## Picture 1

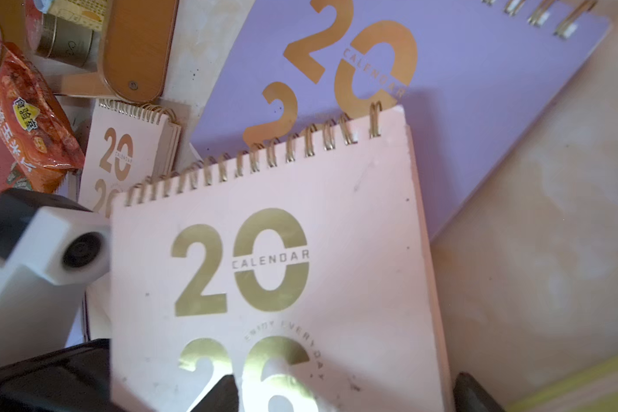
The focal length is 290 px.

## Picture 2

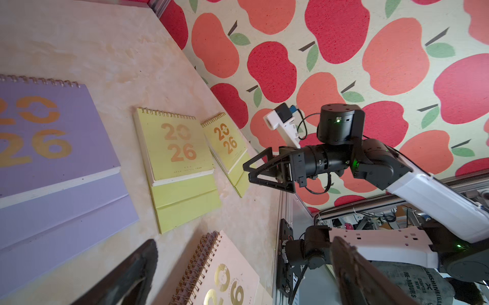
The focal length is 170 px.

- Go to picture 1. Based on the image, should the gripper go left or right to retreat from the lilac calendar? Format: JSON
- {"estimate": "left"}
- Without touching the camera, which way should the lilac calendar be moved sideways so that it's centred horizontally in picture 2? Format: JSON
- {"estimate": "right"}
